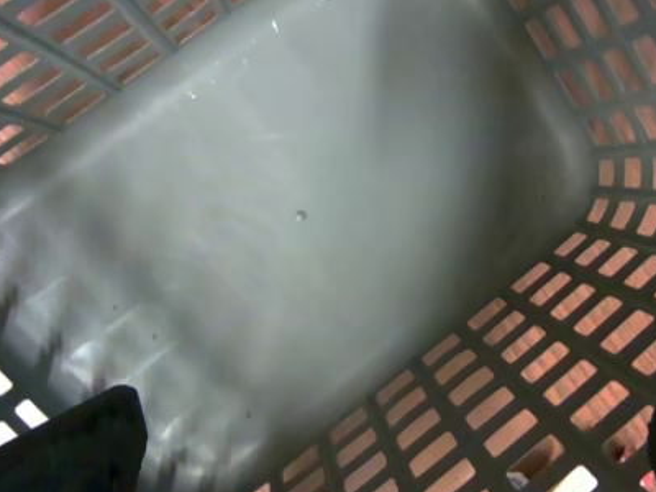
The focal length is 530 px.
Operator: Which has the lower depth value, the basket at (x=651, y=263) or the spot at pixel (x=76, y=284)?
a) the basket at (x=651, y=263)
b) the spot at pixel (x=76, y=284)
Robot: a) the basket at (x=651, y=263)
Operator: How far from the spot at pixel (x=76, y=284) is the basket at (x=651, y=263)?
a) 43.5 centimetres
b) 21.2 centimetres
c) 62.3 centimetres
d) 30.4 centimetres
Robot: d) 30.4 centimetres
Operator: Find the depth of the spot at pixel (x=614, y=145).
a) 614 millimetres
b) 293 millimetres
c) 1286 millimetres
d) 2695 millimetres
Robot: b) 293 millimetres
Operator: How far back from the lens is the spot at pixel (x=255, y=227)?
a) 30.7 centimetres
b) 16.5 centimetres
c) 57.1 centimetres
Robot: a) 30.7 centimetres
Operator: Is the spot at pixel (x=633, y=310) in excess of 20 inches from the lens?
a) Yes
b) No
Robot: b) No
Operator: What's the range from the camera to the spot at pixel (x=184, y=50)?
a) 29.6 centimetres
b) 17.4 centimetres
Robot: a) 29.6 centimetres
